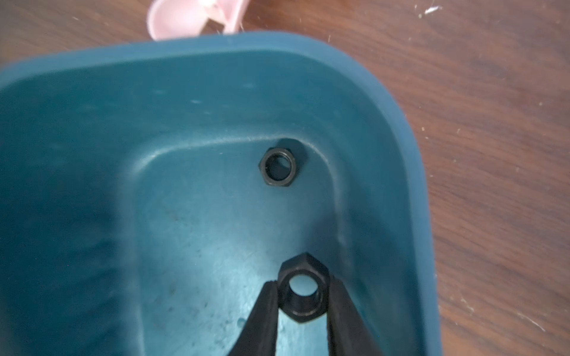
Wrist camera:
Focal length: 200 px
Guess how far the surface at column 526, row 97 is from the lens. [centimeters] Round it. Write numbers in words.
thirteen centimetres

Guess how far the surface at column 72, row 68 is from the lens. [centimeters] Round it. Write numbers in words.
seven centimetres

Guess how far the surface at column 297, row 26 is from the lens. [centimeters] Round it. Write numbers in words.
fourteen centimetres

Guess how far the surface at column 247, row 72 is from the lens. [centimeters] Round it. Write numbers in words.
eight centimetres

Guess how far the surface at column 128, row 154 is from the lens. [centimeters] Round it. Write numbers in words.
twelve centimetres

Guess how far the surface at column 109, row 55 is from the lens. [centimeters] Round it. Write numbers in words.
seven centimetres

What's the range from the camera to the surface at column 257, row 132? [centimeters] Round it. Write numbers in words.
twelve centimetres

